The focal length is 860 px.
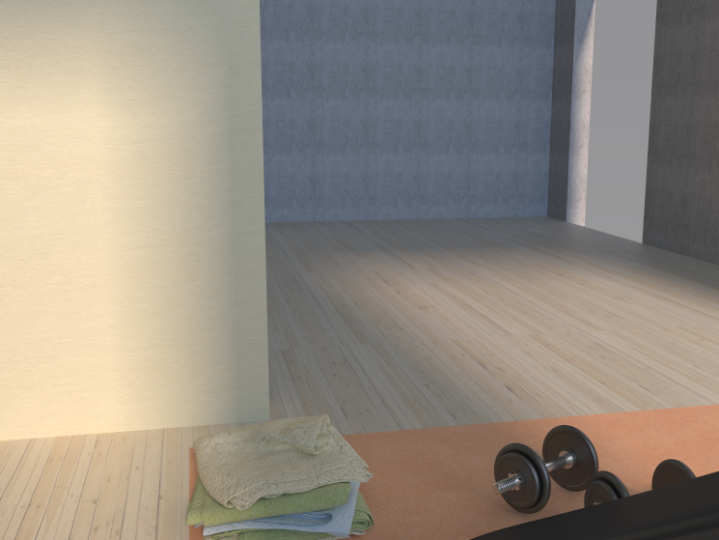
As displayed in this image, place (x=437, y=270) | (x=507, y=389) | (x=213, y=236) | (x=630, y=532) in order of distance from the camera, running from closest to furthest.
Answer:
(x=630, y=532)
(x=213, y=236)
(x=507, y=389)
(x=437, y=270)

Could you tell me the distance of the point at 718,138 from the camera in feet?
18.4

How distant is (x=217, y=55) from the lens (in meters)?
2.56

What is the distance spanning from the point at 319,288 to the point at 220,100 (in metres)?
2.41

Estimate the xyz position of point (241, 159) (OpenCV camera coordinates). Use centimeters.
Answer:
(-36, -33, 262)

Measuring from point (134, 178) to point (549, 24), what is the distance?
642cm

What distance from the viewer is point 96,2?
247cm

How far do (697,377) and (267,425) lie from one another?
184 centimetres

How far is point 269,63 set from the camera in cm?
771

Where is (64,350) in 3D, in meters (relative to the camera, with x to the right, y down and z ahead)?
(-0.89, 0.24, 2.62)

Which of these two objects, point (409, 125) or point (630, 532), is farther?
point (409, 125)

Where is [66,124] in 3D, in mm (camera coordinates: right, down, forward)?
(-840, -418, 2515)

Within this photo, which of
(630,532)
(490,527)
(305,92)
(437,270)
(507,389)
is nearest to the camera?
(630,532)

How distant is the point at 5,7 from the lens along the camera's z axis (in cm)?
243

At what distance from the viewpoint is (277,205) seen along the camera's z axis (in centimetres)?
794

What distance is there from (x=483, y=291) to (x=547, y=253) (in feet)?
4.90

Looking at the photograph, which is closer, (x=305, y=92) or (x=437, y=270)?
(x=437, y=270)

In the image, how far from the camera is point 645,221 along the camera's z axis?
21.6 feet

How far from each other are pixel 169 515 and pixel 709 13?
16.7 feet

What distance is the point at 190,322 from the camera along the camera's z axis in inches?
105

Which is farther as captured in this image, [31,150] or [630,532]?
[31,150]

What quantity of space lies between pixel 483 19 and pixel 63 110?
6.14m

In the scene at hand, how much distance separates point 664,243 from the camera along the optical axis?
6.30 metres
